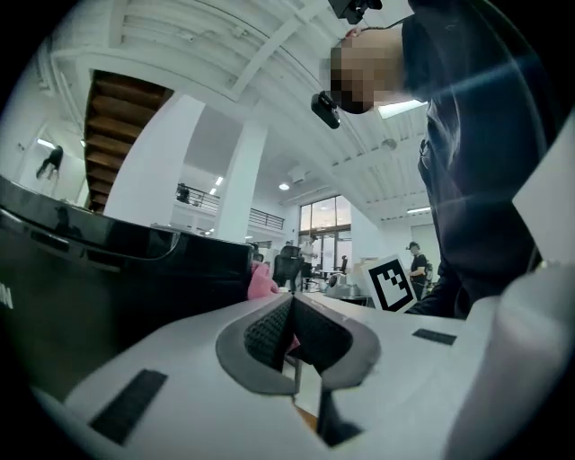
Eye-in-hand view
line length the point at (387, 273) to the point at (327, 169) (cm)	237.0
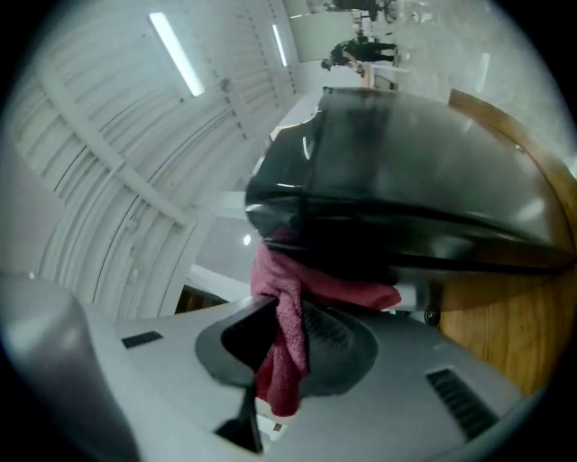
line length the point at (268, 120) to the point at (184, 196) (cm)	260.9
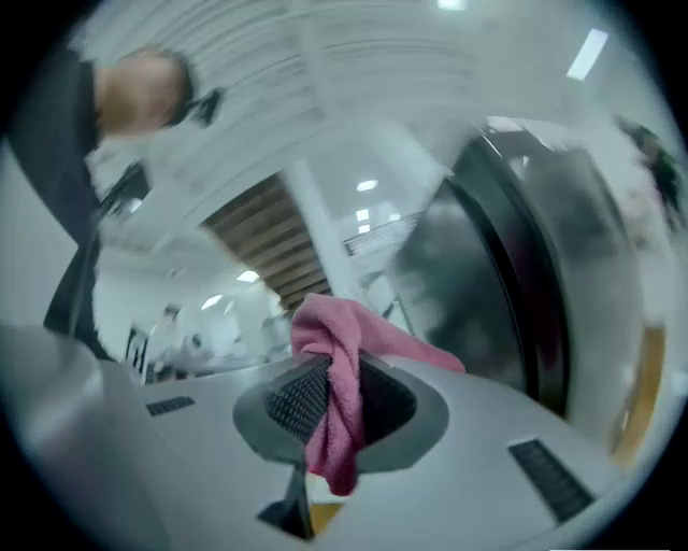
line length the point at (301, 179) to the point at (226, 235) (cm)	148.2
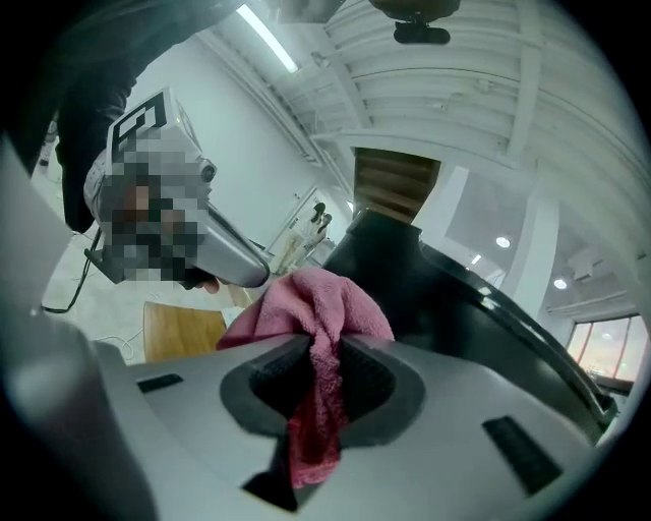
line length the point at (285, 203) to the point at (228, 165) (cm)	148.6
